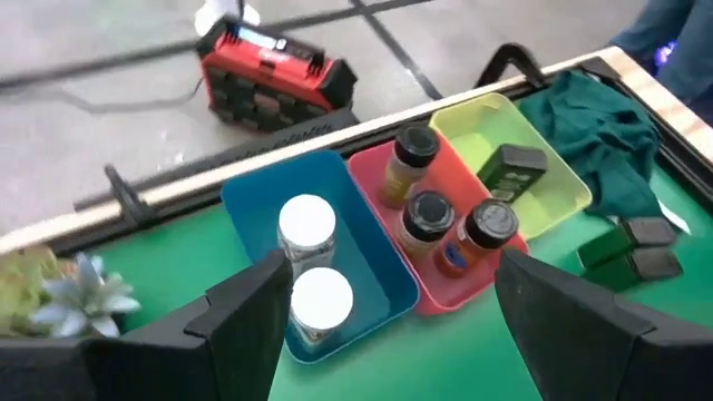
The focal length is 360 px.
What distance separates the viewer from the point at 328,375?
1.131ft

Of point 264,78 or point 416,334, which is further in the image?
point 264,78

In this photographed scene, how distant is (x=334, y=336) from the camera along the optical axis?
0.343 metres

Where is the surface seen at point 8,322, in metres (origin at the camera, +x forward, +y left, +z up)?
(0.237, 0.233, -0.078)

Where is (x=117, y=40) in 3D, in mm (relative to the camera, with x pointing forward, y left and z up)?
(1686, 1146, 773)

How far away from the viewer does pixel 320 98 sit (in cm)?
121.4

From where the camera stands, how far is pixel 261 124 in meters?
1.443

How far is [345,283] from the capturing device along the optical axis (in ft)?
0.924

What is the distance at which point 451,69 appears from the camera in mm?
2027

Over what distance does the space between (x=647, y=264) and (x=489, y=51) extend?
2.113 metres

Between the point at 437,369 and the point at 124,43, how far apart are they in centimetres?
200.4

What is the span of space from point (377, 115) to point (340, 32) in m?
0.630

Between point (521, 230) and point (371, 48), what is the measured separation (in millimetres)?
1779

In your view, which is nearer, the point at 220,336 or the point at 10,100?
the point at 220,336

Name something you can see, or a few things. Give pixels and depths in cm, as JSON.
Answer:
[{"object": "blue bin", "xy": [357, 240], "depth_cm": 41.9}, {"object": "yellow bin", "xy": [558, 183], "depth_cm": 45.6}, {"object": "red bin", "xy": [373, 178], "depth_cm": 43.4}]

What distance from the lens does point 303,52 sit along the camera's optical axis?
47.88 inches

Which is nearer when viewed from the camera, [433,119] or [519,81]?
[433,119]

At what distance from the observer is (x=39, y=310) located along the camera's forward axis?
0.245 m
